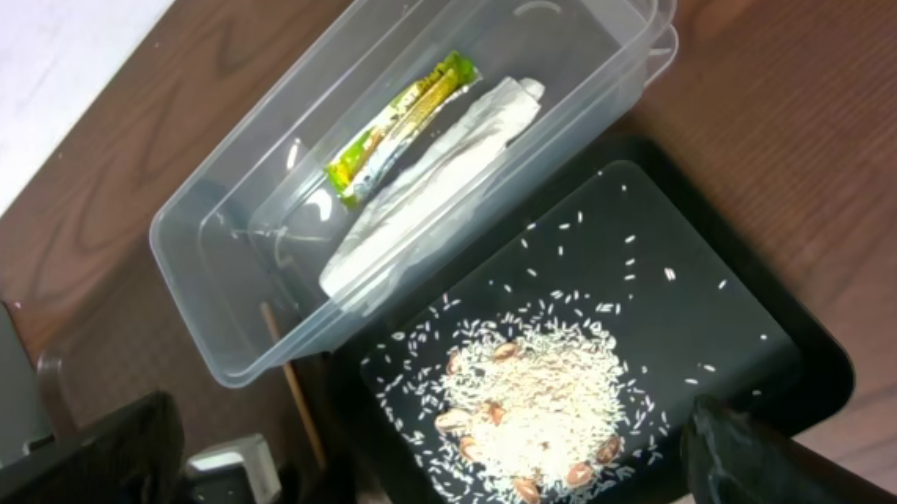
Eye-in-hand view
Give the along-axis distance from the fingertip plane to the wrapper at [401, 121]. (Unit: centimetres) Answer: 28.6 centimetres
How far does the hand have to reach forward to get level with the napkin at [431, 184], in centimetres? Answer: 25.9 centimetres
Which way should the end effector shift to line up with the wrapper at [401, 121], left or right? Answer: Left
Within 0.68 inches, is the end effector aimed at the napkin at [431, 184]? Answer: No
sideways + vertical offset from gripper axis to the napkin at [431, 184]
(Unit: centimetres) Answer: 0.2 centimetres right; 3.0 centimetres down
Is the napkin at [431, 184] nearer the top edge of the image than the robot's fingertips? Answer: Yes
